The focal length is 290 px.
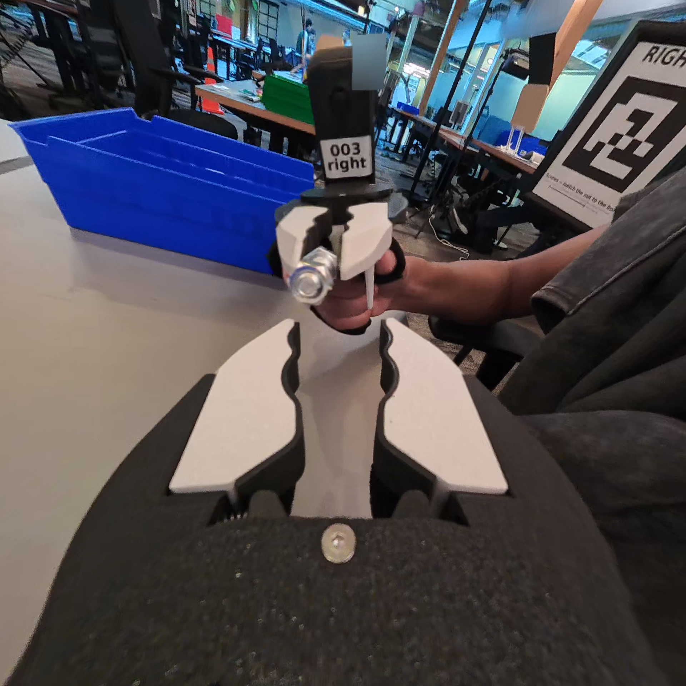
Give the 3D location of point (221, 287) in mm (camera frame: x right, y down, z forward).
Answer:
(-147, -67, 349)

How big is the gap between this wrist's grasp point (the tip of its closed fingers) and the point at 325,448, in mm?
134

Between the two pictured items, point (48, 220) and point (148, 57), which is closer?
point (48, 220)

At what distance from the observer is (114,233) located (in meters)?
0.35

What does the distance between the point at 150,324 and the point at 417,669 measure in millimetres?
318

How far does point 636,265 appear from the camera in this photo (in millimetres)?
274

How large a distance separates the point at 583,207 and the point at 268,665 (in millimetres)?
825

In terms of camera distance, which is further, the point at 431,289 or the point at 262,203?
the point at 431,289

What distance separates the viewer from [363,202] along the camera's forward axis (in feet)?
0.69

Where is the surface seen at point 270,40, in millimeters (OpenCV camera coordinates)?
(-1218, -5073, 4822)

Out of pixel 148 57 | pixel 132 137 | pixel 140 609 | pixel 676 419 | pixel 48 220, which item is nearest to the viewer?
pixel 140 609

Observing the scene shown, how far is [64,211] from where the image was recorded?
0.34 m

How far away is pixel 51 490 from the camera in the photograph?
17.1 centimetres

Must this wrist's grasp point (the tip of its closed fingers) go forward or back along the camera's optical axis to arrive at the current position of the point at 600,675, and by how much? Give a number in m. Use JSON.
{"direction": "back", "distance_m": 0.107}

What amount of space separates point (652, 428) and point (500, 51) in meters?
7.14

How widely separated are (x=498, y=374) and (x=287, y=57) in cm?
679.5

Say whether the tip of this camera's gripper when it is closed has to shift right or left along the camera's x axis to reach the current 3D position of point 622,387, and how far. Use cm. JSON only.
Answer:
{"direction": "right", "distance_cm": 23.2}

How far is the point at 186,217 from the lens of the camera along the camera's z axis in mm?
335

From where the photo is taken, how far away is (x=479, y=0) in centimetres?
500.0

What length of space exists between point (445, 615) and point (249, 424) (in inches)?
2.15

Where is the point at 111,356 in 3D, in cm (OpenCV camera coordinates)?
(-19.6, 1.2, 24.4)

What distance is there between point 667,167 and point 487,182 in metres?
2.80

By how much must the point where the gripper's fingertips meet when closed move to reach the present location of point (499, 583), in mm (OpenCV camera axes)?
(25, 47, -99)

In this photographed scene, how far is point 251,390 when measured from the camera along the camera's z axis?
0.282ft

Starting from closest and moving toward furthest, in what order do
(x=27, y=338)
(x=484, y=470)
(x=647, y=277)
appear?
1. (x=484, y=470)
2. (x=27, y=338)
3. (x=647, y=277)

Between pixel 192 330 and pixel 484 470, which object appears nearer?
pixel 484 470

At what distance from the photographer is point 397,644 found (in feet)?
0.13
